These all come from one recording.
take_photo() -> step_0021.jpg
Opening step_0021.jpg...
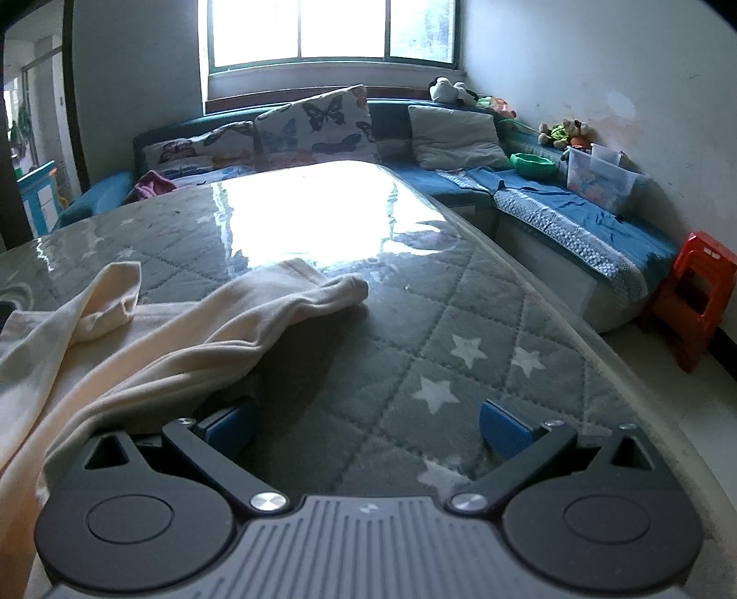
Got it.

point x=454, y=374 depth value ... 17.2 centimetres
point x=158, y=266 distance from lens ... 25.7 centimetres
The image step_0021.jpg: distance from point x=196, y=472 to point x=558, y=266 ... 138.5 centimetres
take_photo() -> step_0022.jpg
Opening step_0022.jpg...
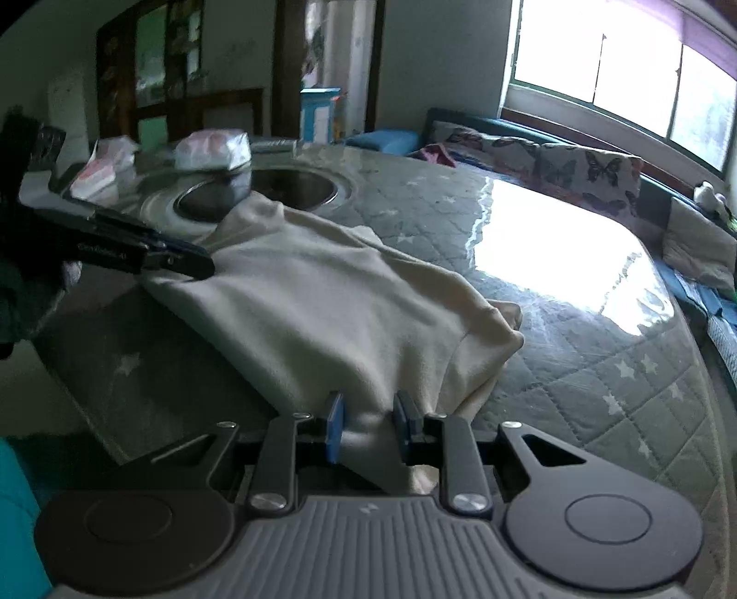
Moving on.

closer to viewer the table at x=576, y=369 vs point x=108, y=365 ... point x=108, y=365
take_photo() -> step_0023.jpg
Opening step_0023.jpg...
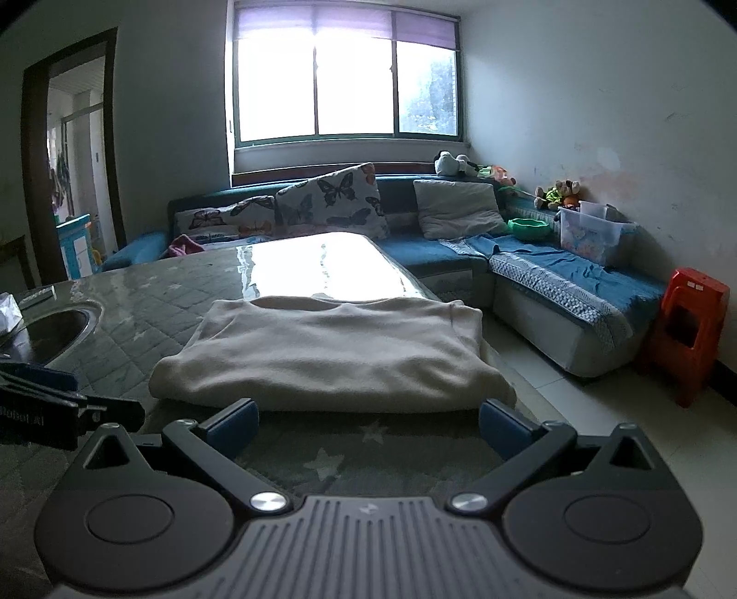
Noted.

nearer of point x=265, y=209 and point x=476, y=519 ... point x=476, y=519
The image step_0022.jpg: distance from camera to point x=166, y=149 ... 68.2 centimetres
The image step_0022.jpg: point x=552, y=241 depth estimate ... 39.7 centimetres
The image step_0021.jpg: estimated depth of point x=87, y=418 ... 8.4 centimetres
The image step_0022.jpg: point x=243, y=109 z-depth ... 206.3 centimetres
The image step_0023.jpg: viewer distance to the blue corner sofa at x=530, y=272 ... 140.3 centimetres
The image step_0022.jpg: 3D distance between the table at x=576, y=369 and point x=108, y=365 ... 33.4 centimetres
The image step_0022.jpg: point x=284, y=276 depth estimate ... 21.7 centimetres
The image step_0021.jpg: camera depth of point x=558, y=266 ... 118.5 centimetres
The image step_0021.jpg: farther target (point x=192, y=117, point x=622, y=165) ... point x=192, y=117
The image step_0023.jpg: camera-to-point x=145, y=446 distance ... 7.1 centimetres
